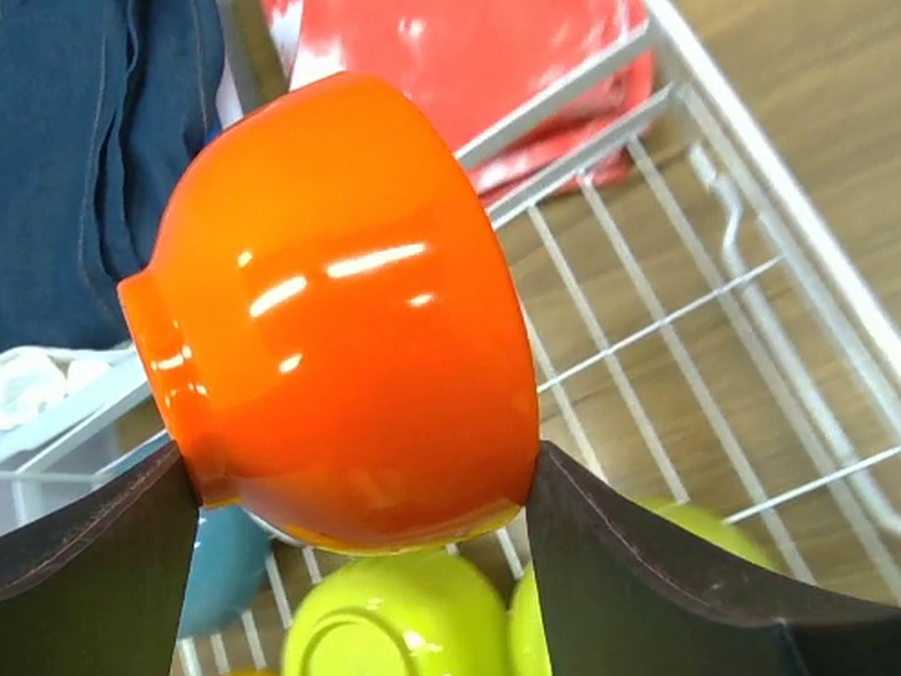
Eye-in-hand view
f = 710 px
Prompt: Toward the orange bowl near (323, 305), how far does the blue bowl near (227, 573) need to go in each camera direction: left/right, up/down, forward/back? (in cm)
Response: 7.5 centimetres right, 11.7 centimetres up, 25.1 centimetres back

Prompt: Quick one: in the image, is the blue bowl near (227, 573) right of the lime green bowl near (396, 667) or left of it?
Response: Left

Prompt: Does the orange bowl near (323, 305) come in wider than 3 centimetres? (Y/N)
Response: Y

Prompt: Benchmarked against the orange bowl near (323, 305), is the lime green bowl near (396, 667) farther or closer from the viewer's standpoint?
Response: Farther

